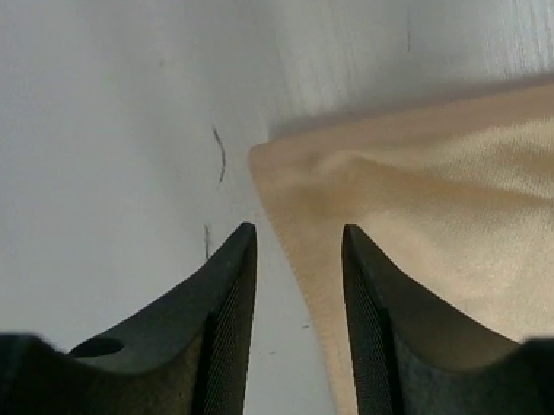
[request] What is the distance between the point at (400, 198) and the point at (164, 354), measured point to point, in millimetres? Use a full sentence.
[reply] The point at (164, 354) lies at a distance from the point at (400, 198) of about 131 millimetres.
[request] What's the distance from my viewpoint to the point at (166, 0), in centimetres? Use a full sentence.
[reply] In camera coordinates, the point at (166, 0) has a depth of 18.8 centimetres.
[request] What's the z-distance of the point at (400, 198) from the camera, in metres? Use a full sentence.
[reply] Looking through the camera, the point at (400, 198) is about 0.188 metres away.
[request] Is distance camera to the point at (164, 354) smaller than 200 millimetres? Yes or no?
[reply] yes
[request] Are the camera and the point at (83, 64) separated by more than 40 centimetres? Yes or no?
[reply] no
